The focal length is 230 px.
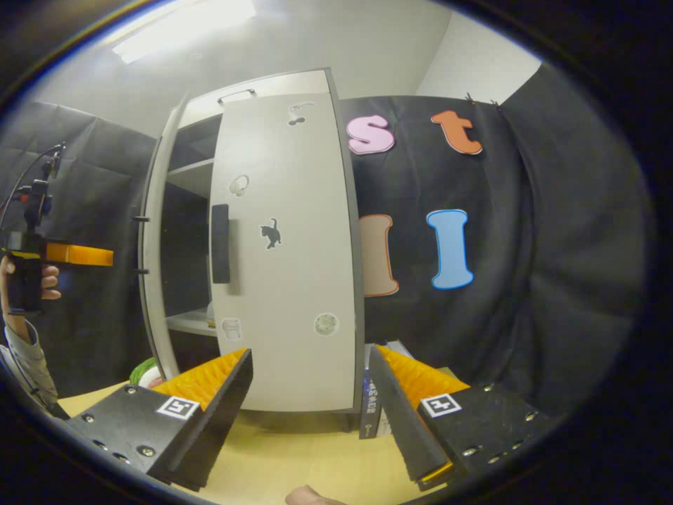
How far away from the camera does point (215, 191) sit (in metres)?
0.354

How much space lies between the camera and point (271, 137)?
1.233 ft

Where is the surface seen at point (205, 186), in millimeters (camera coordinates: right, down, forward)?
(-406, -243, 599)

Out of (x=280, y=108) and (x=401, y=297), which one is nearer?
(x=280, y=108)

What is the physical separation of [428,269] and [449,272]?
0.083m

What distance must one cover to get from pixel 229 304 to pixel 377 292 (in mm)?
550

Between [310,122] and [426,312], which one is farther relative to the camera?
[426,312]

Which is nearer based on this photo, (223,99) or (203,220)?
(223,99)

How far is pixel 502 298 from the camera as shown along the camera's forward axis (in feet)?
2.255

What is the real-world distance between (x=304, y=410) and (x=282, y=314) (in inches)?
9.44

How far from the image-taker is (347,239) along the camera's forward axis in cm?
37.7

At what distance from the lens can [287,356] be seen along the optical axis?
34.8 cm

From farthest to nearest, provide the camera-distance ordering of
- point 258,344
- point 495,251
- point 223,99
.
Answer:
1. point 495,251
2. point 223,99
3. point 258,344

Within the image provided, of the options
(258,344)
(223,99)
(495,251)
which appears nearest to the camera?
(258,344)

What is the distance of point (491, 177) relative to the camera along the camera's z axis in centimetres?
70.9

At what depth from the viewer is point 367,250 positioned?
79.2 cm

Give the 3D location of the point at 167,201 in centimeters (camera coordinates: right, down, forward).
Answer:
(-48.1, -17.5, 50.3)

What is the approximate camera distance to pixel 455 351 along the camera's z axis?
2.343 feet

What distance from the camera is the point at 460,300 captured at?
2.373 ft

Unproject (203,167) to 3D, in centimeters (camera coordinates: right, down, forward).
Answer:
(-33.9, -25.8, 47.6)

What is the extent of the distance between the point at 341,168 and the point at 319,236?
149 millimetres

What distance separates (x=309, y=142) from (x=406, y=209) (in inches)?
19.58

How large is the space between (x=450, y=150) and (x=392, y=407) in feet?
3.178
